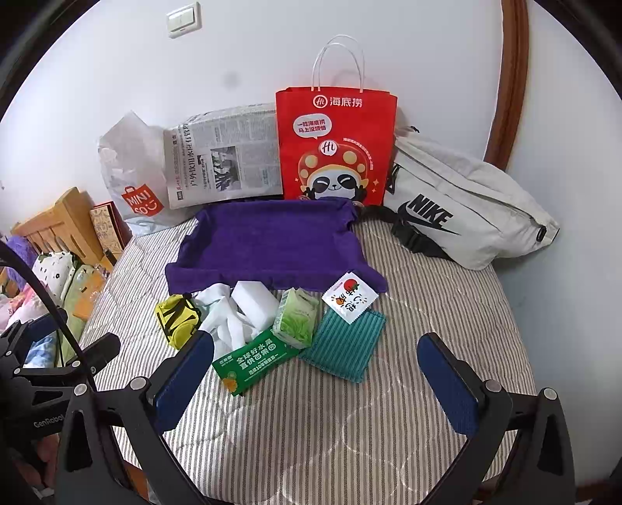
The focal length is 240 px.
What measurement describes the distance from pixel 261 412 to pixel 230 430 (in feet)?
0.172

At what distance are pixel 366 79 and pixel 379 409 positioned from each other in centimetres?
61.8

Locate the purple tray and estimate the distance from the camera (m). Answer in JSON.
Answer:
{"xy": [272, 241], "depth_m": 0.476}

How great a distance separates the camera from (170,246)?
48.7 cm

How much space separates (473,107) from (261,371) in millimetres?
737

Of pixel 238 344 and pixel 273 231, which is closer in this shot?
pixel 238 344

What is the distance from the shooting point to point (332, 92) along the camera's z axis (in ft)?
1.173

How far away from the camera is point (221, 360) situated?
0.932ft

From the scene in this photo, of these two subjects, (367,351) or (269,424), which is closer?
(269,424)

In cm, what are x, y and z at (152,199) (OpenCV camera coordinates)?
(-37.0, -14.5, 43.4)

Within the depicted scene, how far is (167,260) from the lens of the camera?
1.498ft

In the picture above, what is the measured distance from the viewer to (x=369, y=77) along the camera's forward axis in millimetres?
400

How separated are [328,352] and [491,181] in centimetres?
40.8

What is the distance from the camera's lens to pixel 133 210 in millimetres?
444

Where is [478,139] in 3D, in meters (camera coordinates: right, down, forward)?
(0.447, -0.342, 0.477)

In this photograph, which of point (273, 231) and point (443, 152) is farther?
point (273, 231)

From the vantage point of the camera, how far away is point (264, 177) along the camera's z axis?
19.38 inches

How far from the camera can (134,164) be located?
35.0 centimetres
